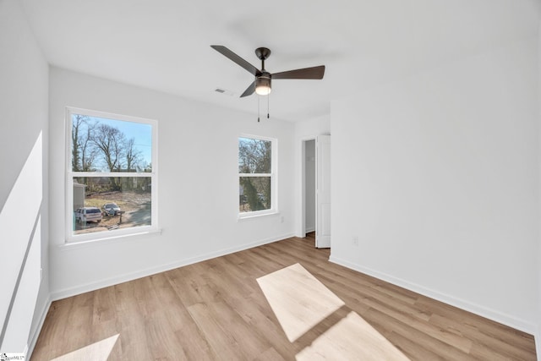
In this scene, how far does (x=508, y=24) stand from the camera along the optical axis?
5.96 feet

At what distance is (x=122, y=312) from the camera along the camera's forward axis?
90.1 inches

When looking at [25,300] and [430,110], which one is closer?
[25,300]

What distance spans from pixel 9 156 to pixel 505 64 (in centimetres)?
397

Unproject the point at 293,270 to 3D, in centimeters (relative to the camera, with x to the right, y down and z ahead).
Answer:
(34, 130, 330)

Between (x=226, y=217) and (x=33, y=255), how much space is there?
241 centimetres

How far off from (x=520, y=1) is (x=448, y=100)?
3.05ft

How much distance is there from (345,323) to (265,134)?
341 cm

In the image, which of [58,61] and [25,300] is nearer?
[25,300]

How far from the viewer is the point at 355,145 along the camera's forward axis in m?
3.28

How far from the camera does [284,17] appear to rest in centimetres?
174

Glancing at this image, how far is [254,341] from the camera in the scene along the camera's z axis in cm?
190

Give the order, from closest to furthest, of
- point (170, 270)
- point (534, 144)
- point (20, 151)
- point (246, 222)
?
point (20, 151), point (534, 144), point (170, 270), point (246, 222)

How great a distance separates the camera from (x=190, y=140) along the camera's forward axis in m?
3.51

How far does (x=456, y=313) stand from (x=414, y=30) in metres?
2.66

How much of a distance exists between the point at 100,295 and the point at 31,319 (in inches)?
32.6

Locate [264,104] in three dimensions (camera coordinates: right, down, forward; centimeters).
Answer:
(-11, -126, 378)

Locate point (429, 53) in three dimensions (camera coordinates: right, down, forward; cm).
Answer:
(156, -124, 223)

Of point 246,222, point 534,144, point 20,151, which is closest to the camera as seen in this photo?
point 20,151

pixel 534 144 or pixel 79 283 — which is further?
pixel 79 283

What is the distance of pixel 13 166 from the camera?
4.95 ft

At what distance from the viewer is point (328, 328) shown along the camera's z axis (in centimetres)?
204

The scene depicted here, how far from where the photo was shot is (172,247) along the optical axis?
3340 mm
